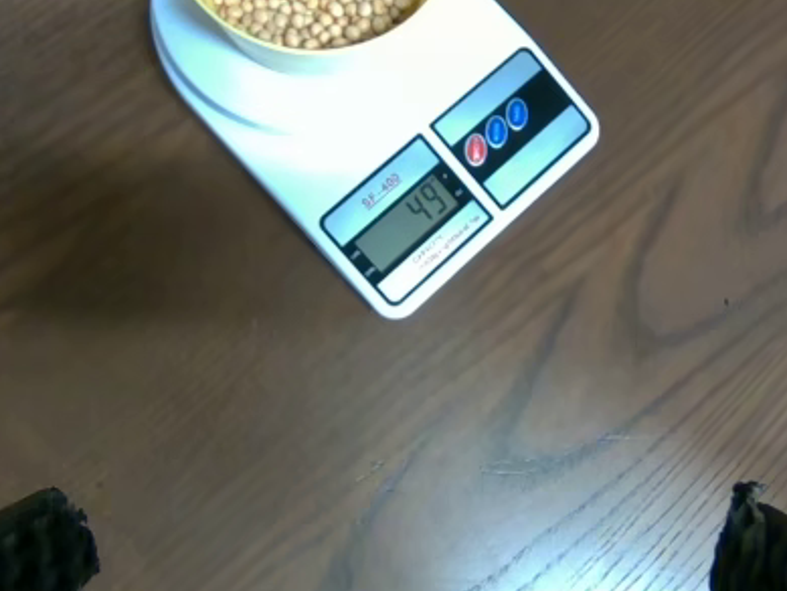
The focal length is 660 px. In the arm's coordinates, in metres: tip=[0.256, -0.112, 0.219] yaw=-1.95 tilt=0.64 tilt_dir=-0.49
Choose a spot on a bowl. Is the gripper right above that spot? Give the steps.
Bowl: at (284, 59)
Where the gripper would land: (367, 461)
Gap right in the picture ≈ -0.040 m
Gap up in the picture ≈ 0.165 m
Picture right, in the arm's axes = (cos(yaw), sin(yaw)) = (cos(-1.95), sin(-1.95)) = (-0.370, -0.929)
Picture up, in the arm's axes = (-sin(yaw), cos(yaw)) = (0.929, -0.370)
Move = gap right × picture right + gap up × picture up = -0.040 × (-0.370, -0.929) + 0.165 × (0.929, -0.370) = (0.168, -0.024) m
Goal = tip + move = (0.256, -0.112) + (0.168, -0.024) = (0.424, -0.136) m
Length of the move = √(0.168² + (-0.024)²) = 0.170 m
Lined up (within 0.02 m)? 0.170 ≥ 0.02, so no
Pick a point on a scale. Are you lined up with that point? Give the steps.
Scale: at (405, 150)
Where the gripper would land: (367, 461)
Gap right in the picture ≈ 0.015 m
Gap up in the picture ≈ 0.149 m
Picture right, in the arm's axes = (cos(yaw), sin(yaw)) = (cos(-1.95), sin(-1.95)) = (-0.370, -0.929)
Picture up, in the arm's axes = (-sin(yaw), cos(yaw)) = (0.929, -0.370)
Move = gap right × picture right + gap up × picture up = 0.015 × (-0.370, -0.929) + 0.149 × (0.929, -0.370) = (0.133, -0.069) m
Goal = tip + move = (0.256, -0.112) + (0.133, -0.069) = (0.389, -0.181) m
Length of the move = √(0.133² + (-0.069)²) = 0.150 m
Lined up (within 0.02 m)? 0.150 ≥ 0.02, so no
